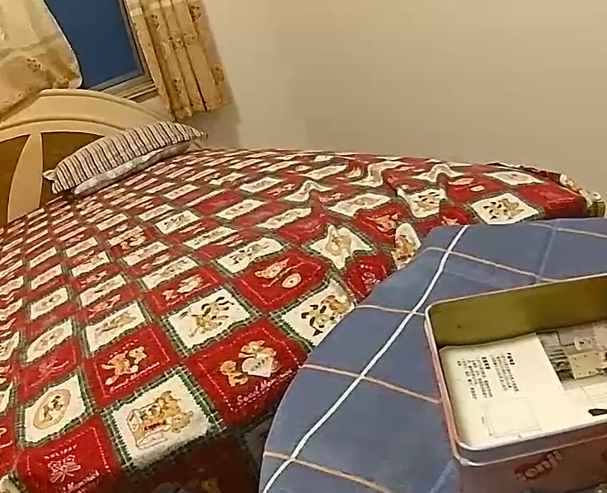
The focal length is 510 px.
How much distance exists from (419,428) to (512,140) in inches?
63.79

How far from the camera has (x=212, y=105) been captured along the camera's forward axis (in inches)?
92.04

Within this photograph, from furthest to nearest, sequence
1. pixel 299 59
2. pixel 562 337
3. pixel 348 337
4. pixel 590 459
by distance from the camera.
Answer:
pixel 299 59, pixel 348 337, pixel 562 337, pixel 590 459

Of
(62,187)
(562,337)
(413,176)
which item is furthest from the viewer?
(62,187)

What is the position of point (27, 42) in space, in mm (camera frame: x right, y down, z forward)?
(-1211, -961, 1882)

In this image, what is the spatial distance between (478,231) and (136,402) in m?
0.379

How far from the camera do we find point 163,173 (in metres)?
1.656

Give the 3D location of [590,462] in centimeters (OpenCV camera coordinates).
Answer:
(15.1, 10.8, 21.7)

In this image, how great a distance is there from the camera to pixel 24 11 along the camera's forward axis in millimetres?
1853

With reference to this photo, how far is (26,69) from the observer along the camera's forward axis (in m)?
1.890

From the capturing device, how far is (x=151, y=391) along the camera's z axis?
1.437ft

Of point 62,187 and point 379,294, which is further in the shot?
point 62,187

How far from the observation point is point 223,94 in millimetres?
2378

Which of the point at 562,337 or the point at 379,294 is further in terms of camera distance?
the point at 379,294

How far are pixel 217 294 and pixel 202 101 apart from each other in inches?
76.27

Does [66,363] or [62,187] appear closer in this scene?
[66,363]

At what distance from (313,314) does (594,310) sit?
0.263m

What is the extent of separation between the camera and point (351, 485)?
26.7cm

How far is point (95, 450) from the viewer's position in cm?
38.6

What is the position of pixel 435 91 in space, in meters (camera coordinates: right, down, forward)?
(0.498, -0.628, 1.890)

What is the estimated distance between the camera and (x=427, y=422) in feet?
1.005

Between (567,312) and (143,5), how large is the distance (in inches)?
91.21

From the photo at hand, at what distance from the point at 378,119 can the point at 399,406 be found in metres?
2.041
